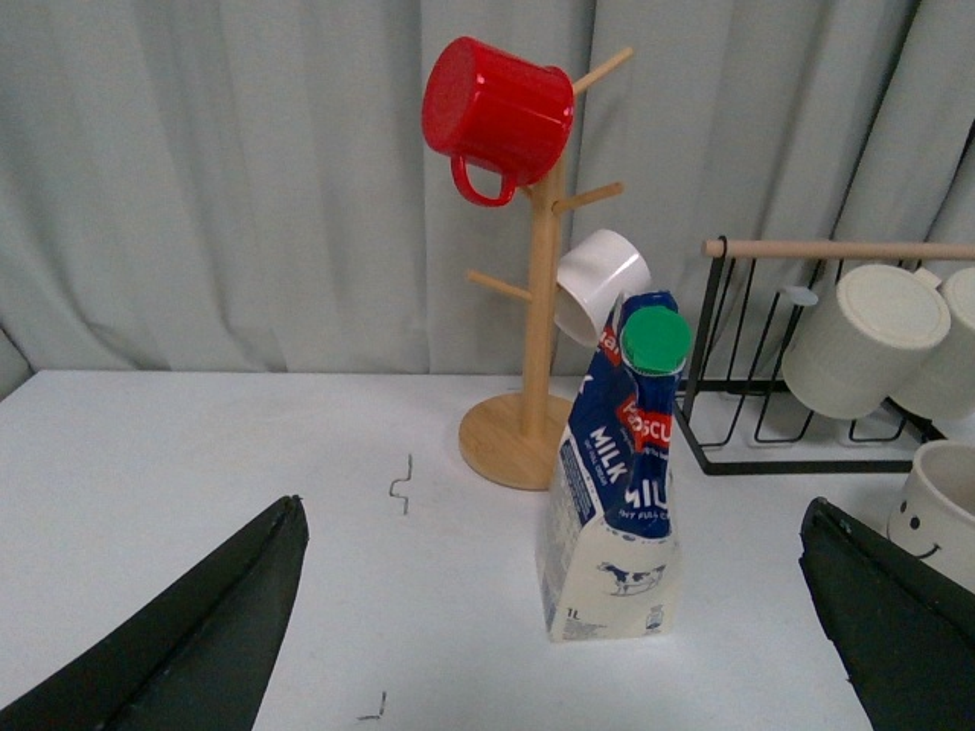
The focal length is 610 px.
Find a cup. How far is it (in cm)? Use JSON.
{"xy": [498, 110], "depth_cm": 34.9}
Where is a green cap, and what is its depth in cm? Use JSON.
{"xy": [655, 331], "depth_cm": 28.1}
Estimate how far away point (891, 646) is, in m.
0.080
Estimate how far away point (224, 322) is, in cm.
58.1
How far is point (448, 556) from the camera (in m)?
0.426
